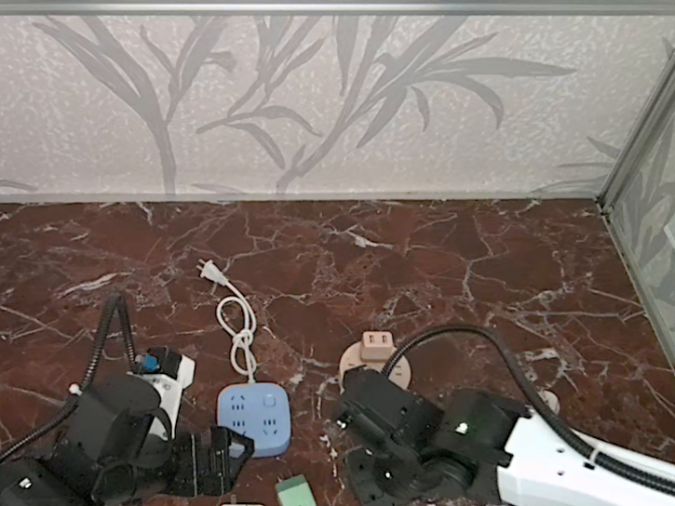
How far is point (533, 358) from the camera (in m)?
1.034
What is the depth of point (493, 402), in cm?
56.3
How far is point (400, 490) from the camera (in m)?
0.664
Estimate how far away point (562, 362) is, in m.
1.028
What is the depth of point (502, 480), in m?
0.532
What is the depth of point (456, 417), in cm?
56.4
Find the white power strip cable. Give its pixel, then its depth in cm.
(236, 315), 108.1 cm
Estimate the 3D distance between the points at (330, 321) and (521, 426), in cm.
54.0
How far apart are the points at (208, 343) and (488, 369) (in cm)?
42.0
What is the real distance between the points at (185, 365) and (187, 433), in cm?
8.0
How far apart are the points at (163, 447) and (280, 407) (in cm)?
30.0
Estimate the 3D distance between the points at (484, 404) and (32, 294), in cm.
78.0
